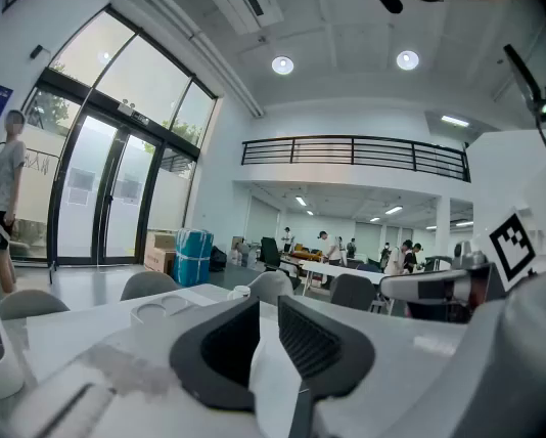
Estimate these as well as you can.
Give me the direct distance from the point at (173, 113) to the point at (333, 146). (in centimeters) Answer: They're about 351 centimeters apart.
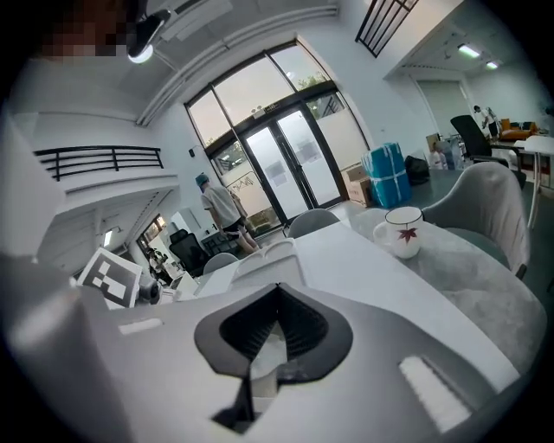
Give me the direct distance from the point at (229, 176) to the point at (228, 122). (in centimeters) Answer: They're about 126 centimeters apart.
